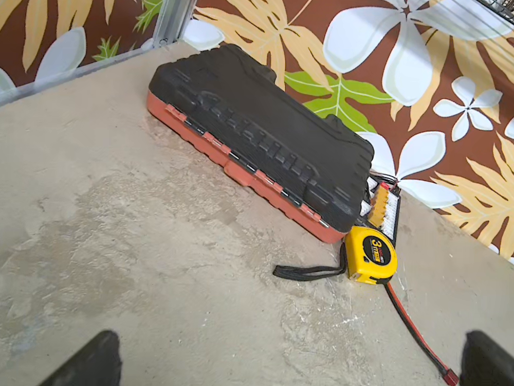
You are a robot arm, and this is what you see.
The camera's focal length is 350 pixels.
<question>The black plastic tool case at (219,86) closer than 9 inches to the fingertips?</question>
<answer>no</answer>
